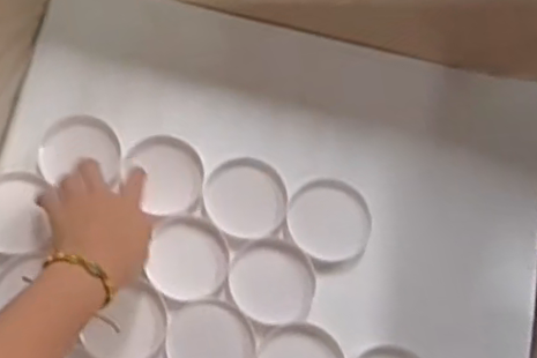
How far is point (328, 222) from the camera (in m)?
0.638
